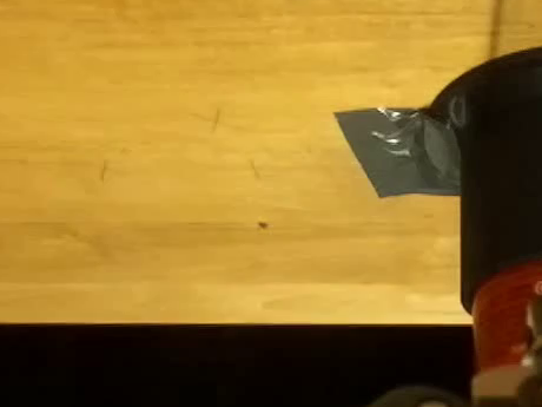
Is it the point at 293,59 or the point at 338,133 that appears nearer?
the point at 293,59

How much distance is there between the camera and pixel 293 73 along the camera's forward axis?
0.298 meters

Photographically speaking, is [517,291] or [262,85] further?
[262,85]

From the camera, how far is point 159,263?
1.530 feet

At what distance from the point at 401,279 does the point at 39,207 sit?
0.592 ft

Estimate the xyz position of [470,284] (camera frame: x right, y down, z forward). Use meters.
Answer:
(0.066, 0.027, 0.280)

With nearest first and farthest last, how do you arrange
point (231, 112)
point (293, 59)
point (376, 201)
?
point (293, 59)
point (231, 112)
point (376, 201)

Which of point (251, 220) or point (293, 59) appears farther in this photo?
point (251, 220)

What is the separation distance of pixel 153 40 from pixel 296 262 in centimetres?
18.7

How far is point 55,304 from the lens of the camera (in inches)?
21.12

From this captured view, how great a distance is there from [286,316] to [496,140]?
0.897 feet

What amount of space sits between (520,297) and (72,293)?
32.1 cm

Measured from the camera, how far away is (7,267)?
486mm

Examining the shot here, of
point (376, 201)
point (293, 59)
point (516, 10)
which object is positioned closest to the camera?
point (516, 10)

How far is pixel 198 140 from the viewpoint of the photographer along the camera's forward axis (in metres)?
0.345

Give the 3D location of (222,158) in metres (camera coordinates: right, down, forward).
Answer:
(-0.018, -0.018, 0.357)

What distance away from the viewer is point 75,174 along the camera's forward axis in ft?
1.252

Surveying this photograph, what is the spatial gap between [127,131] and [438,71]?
0.124 metres

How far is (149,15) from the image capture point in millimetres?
278

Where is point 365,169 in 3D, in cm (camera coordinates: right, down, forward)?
(3.9, -1.4, 35.4)

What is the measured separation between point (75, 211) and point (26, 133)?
0.069 meters

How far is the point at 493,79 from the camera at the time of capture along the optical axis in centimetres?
27.8

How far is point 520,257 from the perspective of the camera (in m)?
0.260
